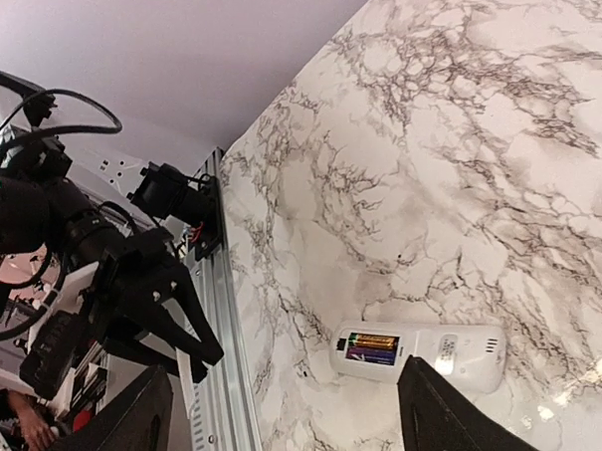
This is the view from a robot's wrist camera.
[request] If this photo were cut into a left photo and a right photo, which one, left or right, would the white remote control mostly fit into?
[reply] right
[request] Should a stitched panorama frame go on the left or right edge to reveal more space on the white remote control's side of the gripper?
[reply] right
